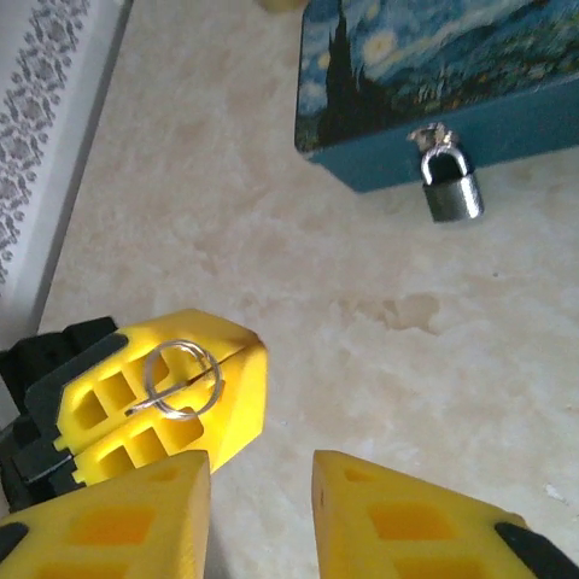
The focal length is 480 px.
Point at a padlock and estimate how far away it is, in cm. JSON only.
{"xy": [455, 199], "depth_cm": 29.8}
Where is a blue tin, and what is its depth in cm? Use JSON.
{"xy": [512, 72], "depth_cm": 23.6}
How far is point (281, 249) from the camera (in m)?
0.41
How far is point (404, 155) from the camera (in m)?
0.30
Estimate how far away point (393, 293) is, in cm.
33.2
